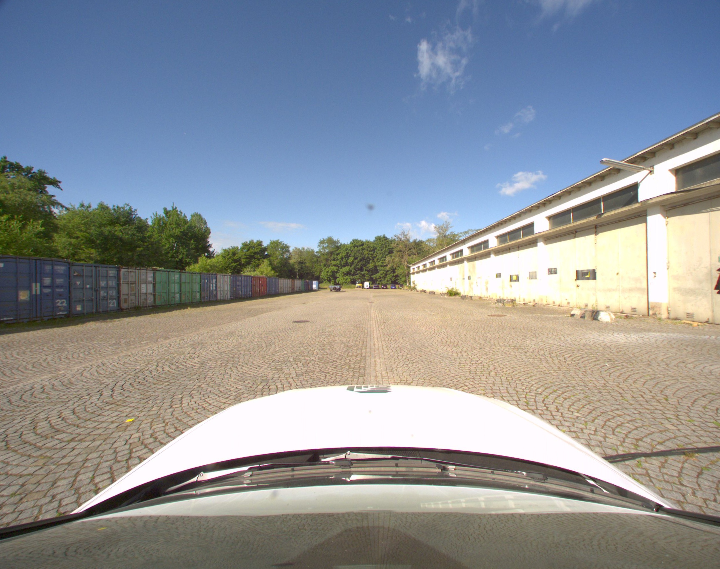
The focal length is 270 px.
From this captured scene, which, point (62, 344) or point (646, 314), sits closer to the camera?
point (62, 344)

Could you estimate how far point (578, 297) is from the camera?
12.6 m

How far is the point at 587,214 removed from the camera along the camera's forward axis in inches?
475

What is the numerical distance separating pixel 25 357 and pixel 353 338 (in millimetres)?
7359

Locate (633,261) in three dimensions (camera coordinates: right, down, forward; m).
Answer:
(9.91, -0.77, 9.93)

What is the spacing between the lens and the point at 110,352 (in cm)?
649

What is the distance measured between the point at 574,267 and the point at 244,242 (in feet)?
248

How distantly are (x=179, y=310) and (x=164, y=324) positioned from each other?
22.4 feet

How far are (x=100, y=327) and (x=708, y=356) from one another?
54.8ft

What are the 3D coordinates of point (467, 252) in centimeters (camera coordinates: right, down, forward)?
(1019, -299, 2667)

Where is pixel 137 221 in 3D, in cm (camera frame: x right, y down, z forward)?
(-3128, -831, 3705)

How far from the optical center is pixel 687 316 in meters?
8.27

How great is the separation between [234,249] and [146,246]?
3388 centimetres

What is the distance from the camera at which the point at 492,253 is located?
21.2 meters

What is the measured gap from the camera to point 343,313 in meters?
14.0

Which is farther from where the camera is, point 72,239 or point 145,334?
point 72,239

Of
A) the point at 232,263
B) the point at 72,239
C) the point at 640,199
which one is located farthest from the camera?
the point at 232,263

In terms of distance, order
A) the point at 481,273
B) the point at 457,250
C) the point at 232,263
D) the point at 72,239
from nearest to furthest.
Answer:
1. the point at 481,273
2. the point at 457,250
3. the point at 72,239
4. the point at 232,263

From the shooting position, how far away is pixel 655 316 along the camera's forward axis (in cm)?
911

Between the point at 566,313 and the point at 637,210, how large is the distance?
14.2 feet

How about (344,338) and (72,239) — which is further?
(72,239)

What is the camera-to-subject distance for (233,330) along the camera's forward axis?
919cm

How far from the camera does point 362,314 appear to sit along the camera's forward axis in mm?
13573
